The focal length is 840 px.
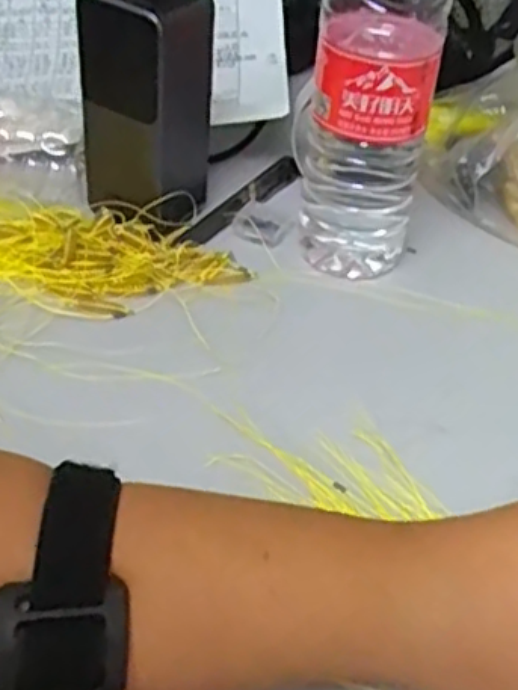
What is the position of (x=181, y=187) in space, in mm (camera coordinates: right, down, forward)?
(-43, -88, 475)

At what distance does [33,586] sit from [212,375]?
6.95 inches

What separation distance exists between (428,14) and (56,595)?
30.1 cm

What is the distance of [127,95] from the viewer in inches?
16.85

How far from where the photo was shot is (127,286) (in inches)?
17.15

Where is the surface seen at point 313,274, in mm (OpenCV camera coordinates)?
(31, -40, 473)

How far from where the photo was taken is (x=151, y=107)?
42.4 cm

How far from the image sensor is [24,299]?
1.407 ft

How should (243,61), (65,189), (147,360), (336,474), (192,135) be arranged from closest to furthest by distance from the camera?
(336,474), (147,360), (192,135), (65,189), (243,61)

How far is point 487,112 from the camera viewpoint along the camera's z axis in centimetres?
52.2

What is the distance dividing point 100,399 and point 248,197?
0.180m

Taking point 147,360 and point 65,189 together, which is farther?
point 65,189

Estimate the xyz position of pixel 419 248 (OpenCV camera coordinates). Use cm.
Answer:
(9.5, -5.7, 49.6)

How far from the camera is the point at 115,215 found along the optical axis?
1.518 ft

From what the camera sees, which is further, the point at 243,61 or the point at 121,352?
the point at 243,61

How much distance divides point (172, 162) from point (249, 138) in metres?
0.108

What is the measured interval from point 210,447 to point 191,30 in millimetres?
204

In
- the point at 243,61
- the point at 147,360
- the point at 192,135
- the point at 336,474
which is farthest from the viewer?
the point at 243,61

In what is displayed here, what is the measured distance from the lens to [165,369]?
403 mm

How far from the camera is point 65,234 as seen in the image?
44.9 cm

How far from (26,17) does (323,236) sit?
0.284m

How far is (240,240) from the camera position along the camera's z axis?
0.486 metres

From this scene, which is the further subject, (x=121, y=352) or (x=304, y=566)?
(x=121, y=352)
